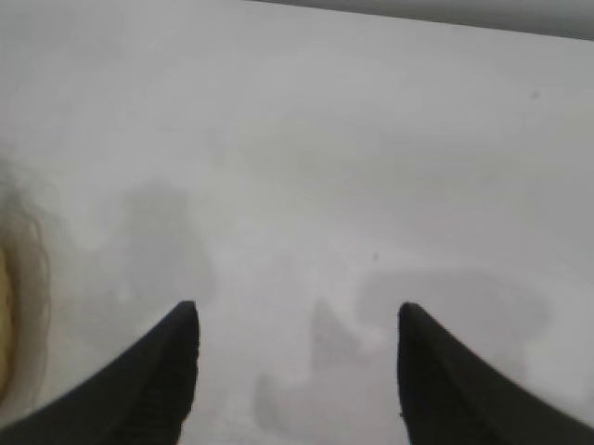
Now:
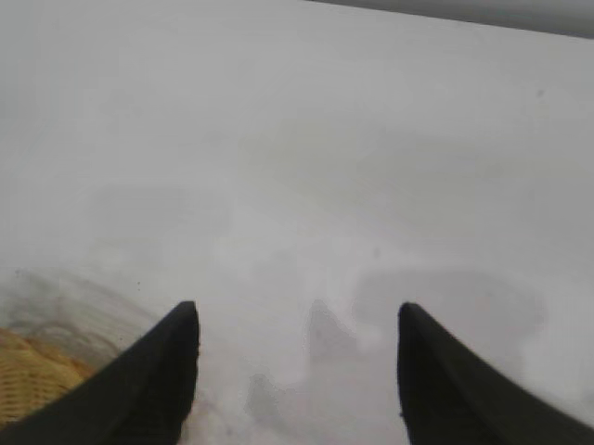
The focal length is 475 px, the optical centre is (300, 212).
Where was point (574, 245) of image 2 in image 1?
[574, 245]
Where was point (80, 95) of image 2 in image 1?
[80, 101]
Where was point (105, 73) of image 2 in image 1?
[105, 79]
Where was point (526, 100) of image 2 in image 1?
[524, 102]
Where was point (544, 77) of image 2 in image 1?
[542, 79]
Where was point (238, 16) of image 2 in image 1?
[236, 21]
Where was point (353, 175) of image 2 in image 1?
[352, 178]
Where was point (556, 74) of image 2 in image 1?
[554, 76]
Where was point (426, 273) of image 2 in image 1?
[427, 275]
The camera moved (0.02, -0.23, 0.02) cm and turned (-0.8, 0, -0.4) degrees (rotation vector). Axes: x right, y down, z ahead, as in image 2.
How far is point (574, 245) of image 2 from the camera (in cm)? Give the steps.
Match in image 1: (574, 245)
Lens distortion: small
Corrected for the turn = (574, 245) rotated by (0.8, 0, 0.4) degrees = (574, 240)
Shift in y = 240 - 245 = -5 px, too small to triangulate
Depth: about 26.1 cm
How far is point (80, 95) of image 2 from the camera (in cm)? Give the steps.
Match in image 1: (80, 101)
Lens distortion: small
Corrected for the turn = (80, 101) rotated by (0.8, 0, 0.4) degrees = (80, 92)
Shift in y = 92 - 95 = -3 px, too small to triangulate
Depth: about 37.3 cm
